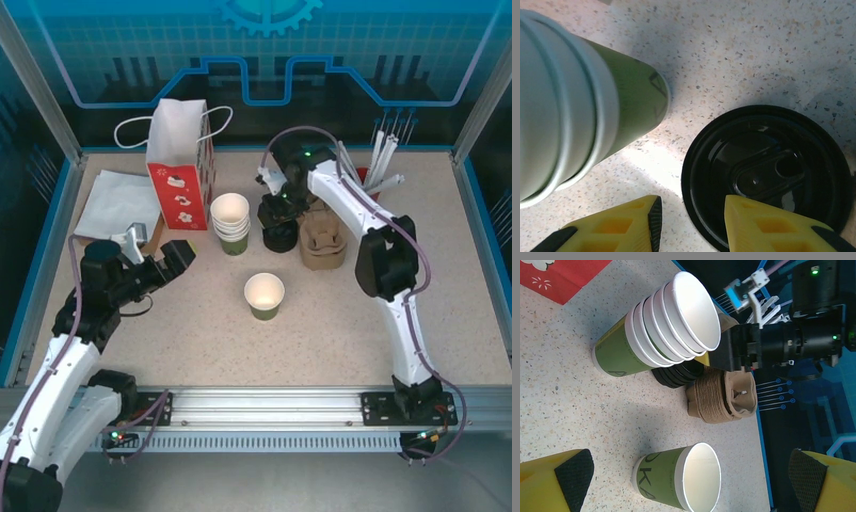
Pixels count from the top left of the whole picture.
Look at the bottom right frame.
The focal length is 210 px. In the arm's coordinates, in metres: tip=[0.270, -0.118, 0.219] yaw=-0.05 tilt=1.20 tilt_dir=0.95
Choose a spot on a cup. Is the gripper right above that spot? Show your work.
Cup: at (683, 483)
Going straight down, the gripper lands at: (527, 468)
Offset right in the image: about 0.122 m
Offset up in the image: about -0.012 m
Image right, in the arm's axes = (cos(yaw), sin(yaw)) = (cos(-0.05), sin(-0.05)) = (0.999, -0.050)
Image up, in the arm's axes = (-sin(yaw), cos(yaw)) = (0.050, 0.999)
Move = offset right * image right + offset up * image up = 0.122 * (0.999, -0.050) + (-0.012) * (0.050, 0.999) = (0.121, -0.018) m
Goal = tip + move = (0.270, -0.118) + (0.121, -0.018) = (0.391, -0.136) m
Distance to move = sqrt(0.121^2 + (-0.018)^2) = 0.122 m
Lined up (within 0.02 m)? 0.122 >= 0.02, so no
